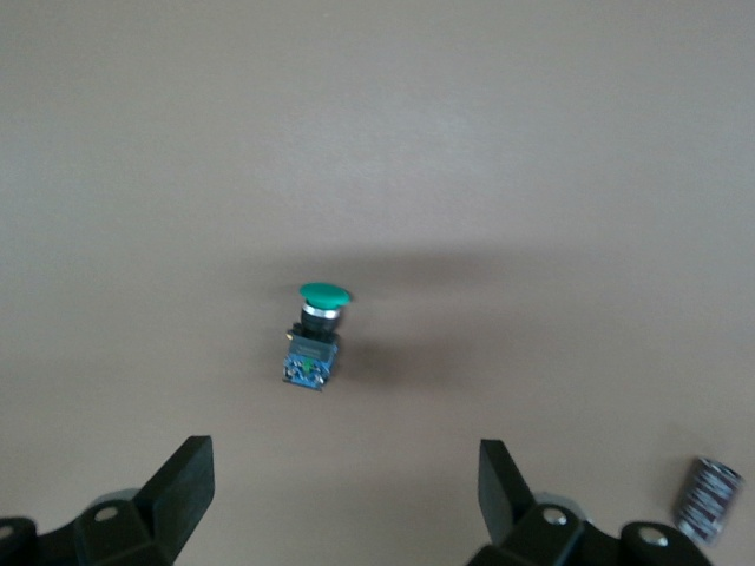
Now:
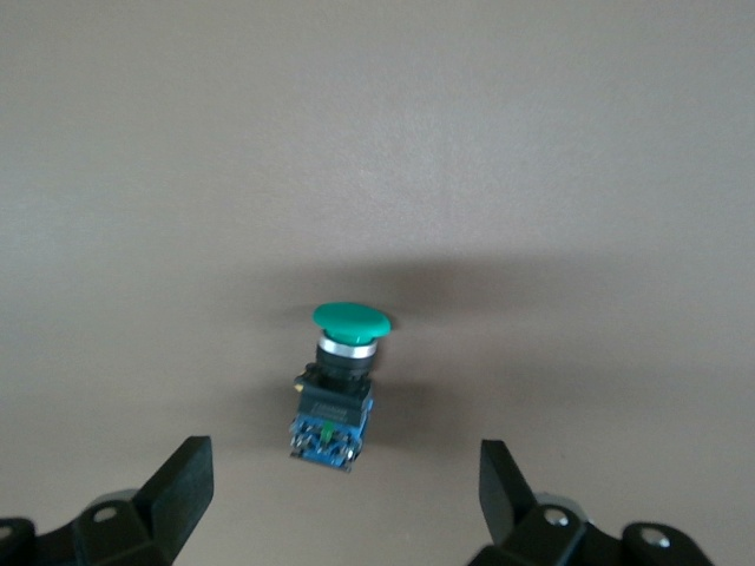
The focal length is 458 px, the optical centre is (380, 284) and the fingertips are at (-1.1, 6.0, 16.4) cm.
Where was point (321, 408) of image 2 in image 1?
[303, 349]
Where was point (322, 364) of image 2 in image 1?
[305, 322]
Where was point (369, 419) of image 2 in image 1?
[335, 359]
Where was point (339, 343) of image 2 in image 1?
[316, 308]
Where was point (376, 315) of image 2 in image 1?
[340, 291]
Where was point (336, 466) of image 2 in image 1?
[313, 388]
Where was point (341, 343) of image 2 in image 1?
[317, 308]
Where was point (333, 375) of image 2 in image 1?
[312, 328]
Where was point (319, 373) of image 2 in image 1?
[302, 327]
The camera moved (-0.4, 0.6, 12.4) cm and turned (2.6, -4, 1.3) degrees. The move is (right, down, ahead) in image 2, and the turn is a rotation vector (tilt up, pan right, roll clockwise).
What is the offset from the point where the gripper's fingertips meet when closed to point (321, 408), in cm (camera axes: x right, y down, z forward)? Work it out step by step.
In image 1: (303, 349)
Lens distortion: small
With the camera's turn undone = (303, 349) rotated by (-2.6, 4, -1.3) degrees = (337, 371)
Parallax in y = 371 − 408 = -37 px
Pixels from centre = 371 − 284 = 87 px
Depth = (focal length × move down − pixels from centre × move ahead) ÷ parallax = (458 × 0.6 − 87 × 12.4) ÷ (-37) = (274.8 − 1078.8) ÷ (-37) = -804 ÷ (-37) = 21.7 cm
Right of the camera = (x − centre x) × depth ÷ focal length = (321 − 380) × 21.7 ÷ 458 = -2.8 cm
Down from the camera = (y − centre y) × depth ÷ focal length = (408 − 284) × 21.7 ÷ 458 = 5.9 cm
Offset = (right, down, depth) − fingertips = (-2.8, 5.9, 21.7) − (-1.1, 6.0, 16.4) = (-1.7, -0.1, 5.3) cm
Between the fingers? no
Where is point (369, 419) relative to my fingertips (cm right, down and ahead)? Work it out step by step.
In image 1: (335, 359)
Lens distortion: small
With the camera's turn undone = (335, 359) rotated by (-2.6, 4, -1.3) degrees = (369, 381)
Parallax in y = 381 − 419 = -38 px
Pixels from centre = 381 − 284 = 97 px
Depth = (focal length × move down − pixels from centre × move ahead) ÷ parallax = (458 × 0.6 − 97 × 12.4) ÷ (-38) = (274.8 − 1202.8) ÷ (-38) = -928 ÷ (-38) = 24.4 cm
Right of the camera = (x − centre x) × depth ÷ focal length = (369 − 380) × 24.4 ÷ 458 = -0.6 cm
Down from the camera = (y − centre y) × depth ÷ focal length = (419 − 284) × 24.4 ÷ 458 = 7.2 cm
Offset = (right, down, depth) − fingertips = (-0.6, 7.2, 24.4) − (-1.1, 6.0, 16.4) = (0.5, 1.2, 8.0) cm
Between the fingers? no
